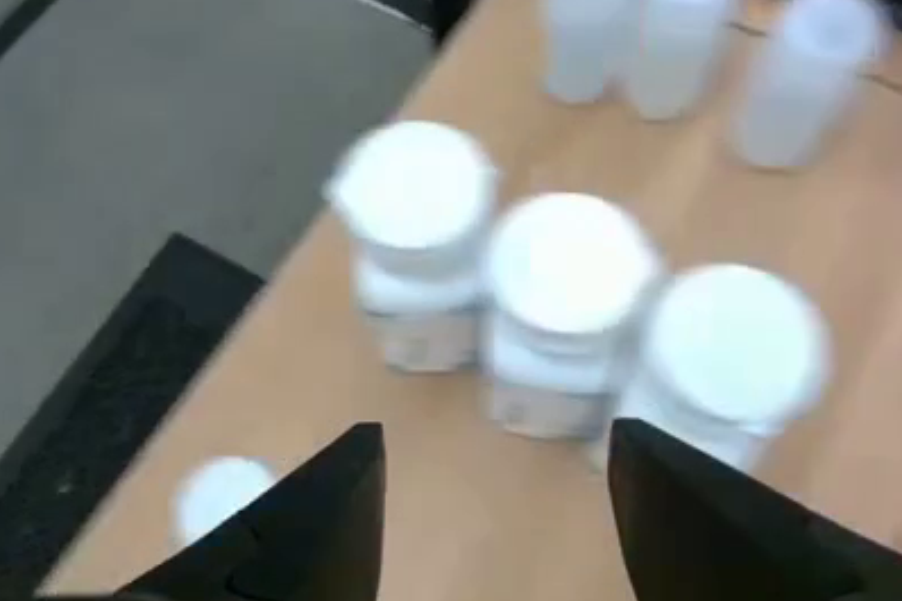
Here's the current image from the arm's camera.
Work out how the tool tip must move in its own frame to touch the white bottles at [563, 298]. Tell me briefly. About 2.2 cm to the right, 0.2 cm up and 7.1 cm forward.
